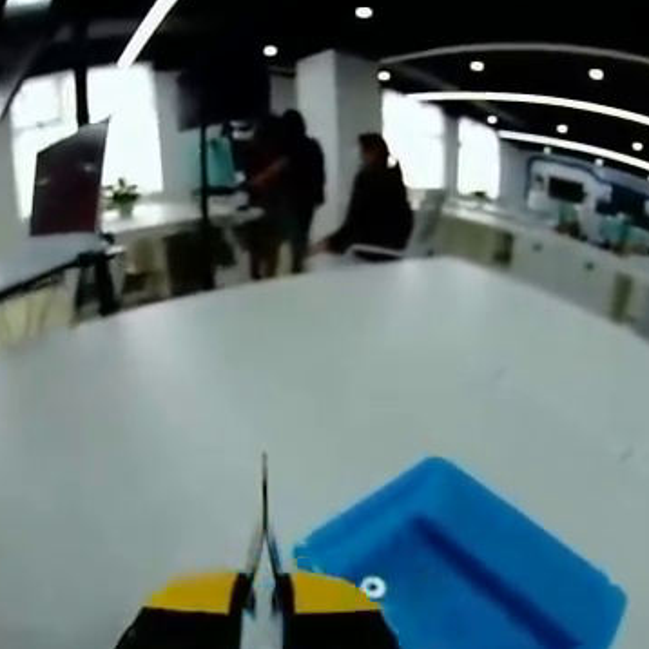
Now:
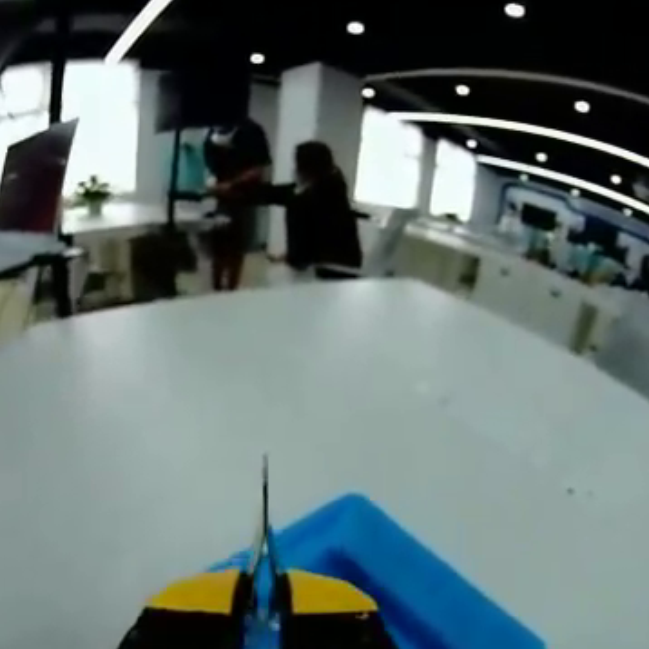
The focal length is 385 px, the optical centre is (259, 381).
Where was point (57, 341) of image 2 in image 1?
[104, 337]
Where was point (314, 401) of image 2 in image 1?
[376, 378]
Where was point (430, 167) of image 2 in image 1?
[454, 146]
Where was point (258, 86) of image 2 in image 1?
[276, 78]
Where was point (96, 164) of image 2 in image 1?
[121, 168]
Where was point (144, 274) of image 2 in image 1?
[180, 272]
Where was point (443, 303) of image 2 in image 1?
[485, 280]
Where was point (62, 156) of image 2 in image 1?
[96, 157]
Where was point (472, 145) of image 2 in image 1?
[493, 121]
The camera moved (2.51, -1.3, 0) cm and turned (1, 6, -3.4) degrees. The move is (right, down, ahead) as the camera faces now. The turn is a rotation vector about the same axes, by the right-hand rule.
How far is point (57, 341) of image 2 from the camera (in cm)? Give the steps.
Same point in image 1: (104, 337)
Lens distortion: too large to triangulate
Estimated depth ≈ 53.1 cm
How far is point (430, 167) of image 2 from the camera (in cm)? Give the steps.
Same point in image 1: (454, 146)
Lens distortion: too large to triangulate
Estimated depth ≈ 444.1 cm
